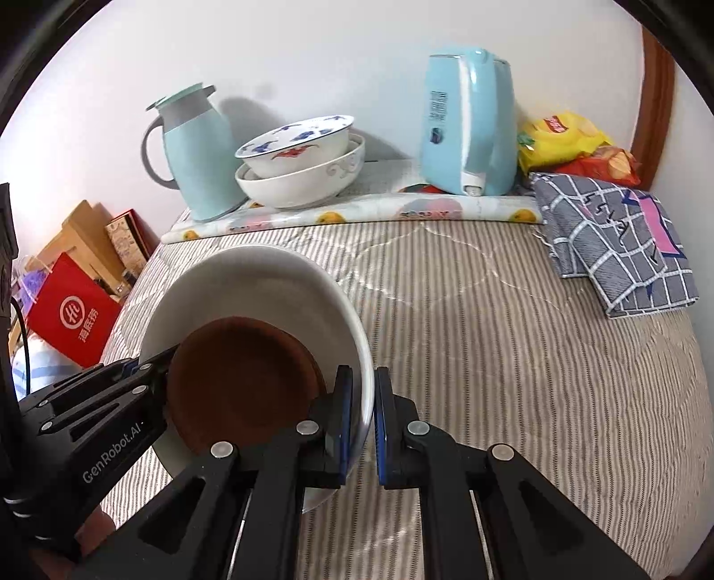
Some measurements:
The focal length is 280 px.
The distance between the camera and the surface at column 346, row 341 comes out to 11.6 cm.
The estimated distance from the surface at column 277, row 182 to the surface at column 508, row 199 is 28.3 cm.
The surface at column 300, row 432 lies at roughly 7.3 cm from the camera.
The z-distance from the camera to the surface at column 277, row 182 is 29.4 cm.
The surface at column 508, row 199 has a depth from the camera of 28.9 cm.
Measured from the camera, the surface at column 533, row 141 is 29.7 cm away.
